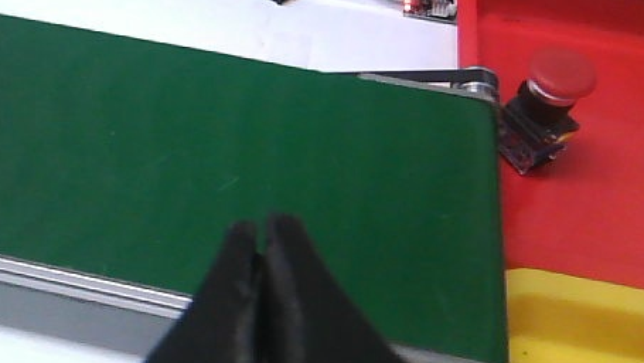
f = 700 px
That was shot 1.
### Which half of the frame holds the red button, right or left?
right

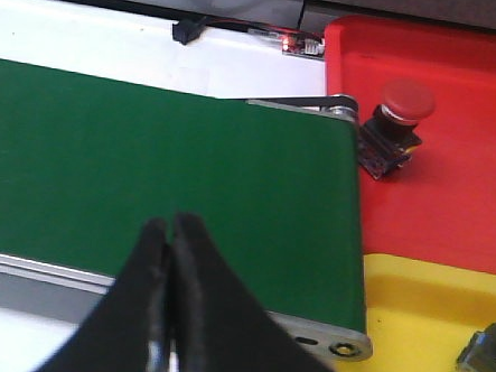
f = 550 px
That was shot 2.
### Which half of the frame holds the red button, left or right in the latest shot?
right

